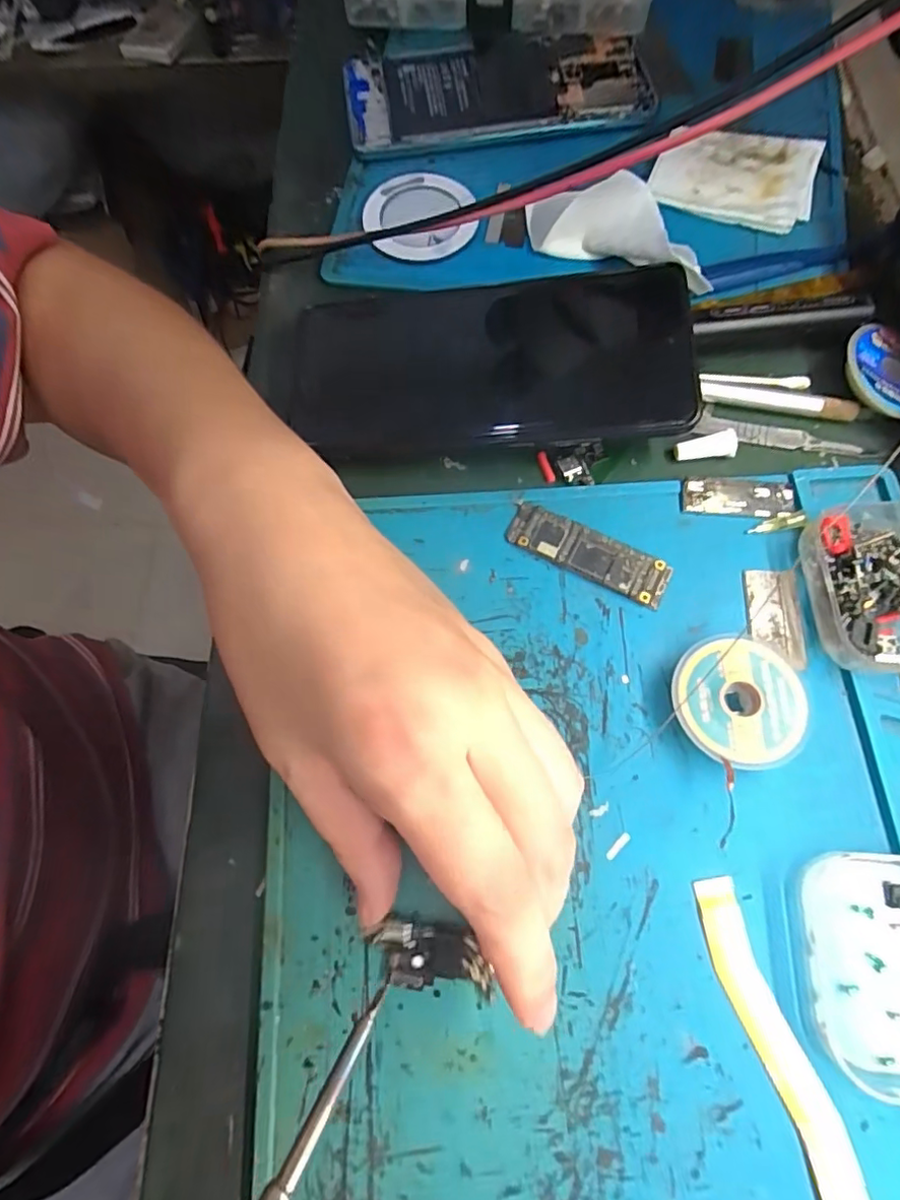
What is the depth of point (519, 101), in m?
0.307
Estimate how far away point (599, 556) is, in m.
0.222
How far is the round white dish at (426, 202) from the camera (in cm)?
28.1
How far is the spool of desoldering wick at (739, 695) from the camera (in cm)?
20.0
